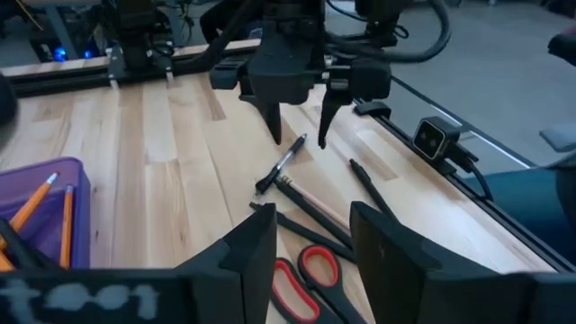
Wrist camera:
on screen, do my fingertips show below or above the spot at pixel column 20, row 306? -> Above
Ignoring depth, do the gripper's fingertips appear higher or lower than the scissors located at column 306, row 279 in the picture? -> Higher
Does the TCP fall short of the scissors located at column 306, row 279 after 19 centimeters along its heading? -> No
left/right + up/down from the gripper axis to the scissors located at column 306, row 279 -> 0.4 centimeters to the right, then 13.1 centimeters down
